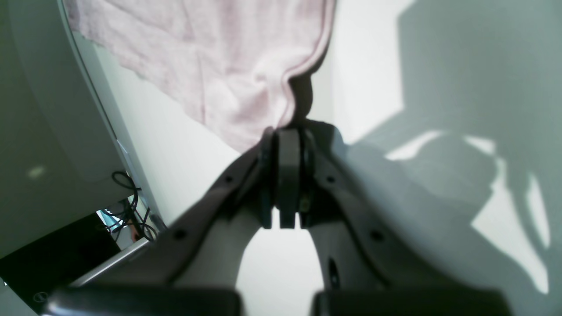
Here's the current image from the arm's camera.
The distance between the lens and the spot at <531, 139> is 6.4 cm.
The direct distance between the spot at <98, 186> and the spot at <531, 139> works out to 81.1 cm.
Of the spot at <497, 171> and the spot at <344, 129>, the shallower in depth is the spot at <497, 171>.
